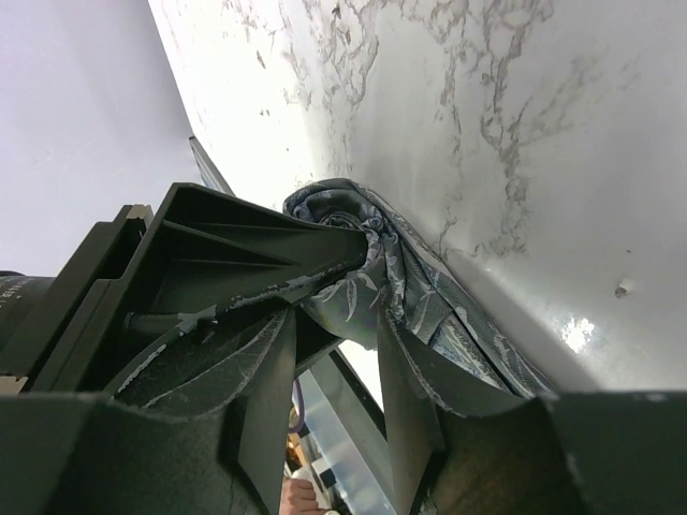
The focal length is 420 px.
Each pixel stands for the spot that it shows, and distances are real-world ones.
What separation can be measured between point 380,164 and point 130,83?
0.531 m

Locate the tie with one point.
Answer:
(354, 284)

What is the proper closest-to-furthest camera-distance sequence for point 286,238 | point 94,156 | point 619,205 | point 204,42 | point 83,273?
point 619,205 → point 83,273 → point 286,238 → point 204,42 → point 94,156

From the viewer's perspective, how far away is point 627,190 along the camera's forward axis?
0.081m

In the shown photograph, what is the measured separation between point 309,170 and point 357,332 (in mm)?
110

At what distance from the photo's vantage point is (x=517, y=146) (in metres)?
0.100

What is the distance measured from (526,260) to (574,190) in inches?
1.06

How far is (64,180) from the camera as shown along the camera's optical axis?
59.0cm

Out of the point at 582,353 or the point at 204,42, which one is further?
the point at 204,42

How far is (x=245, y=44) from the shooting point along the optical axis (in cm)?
24.3

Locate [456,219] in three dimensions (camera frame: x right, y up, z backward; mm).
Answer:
(37, 12, -134)

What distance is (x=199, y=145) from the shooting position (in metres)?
0.607

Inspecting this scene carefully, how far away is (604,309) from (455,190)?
0.053m

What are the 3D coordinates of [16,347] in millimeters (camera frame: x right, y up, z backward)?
(-84, -23, -108)

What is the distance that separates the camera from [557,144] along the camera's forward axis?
0.091m

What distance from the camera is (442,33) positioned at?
10.6 centimetres

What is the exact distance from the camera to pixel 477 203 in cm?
12.2

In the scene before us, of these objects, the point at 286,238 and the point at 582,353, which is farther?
the point at 286,238
